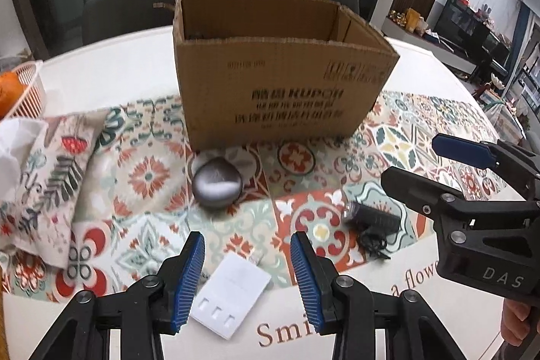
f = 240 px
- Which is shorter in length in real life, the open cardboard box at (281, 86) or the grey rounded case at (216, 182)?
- The grey rounded case
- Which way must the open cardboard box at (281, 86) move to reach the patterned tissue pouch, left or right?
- Left
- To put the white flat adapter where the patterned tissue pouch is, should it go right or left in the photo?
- Left
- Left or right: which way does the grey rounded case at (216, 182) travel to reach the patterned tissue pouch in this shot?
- Left
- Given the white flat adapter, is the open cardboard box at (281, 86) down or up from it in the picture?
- Up
